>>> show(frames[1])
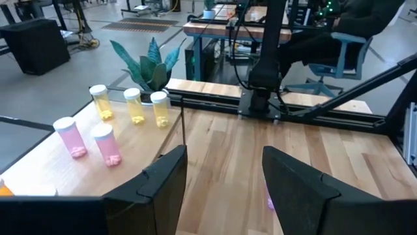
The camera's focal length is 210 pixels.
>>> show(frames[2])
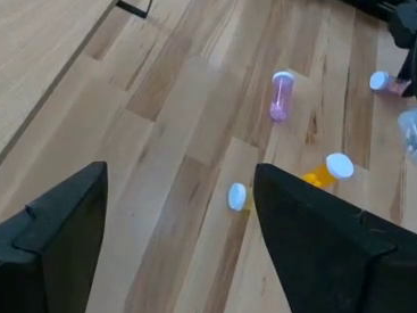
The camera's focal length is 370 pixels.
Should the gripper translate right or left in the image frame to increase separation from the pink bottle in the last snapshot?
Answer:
Left
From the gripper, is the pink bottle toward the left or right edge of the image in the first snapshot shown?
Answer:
Left
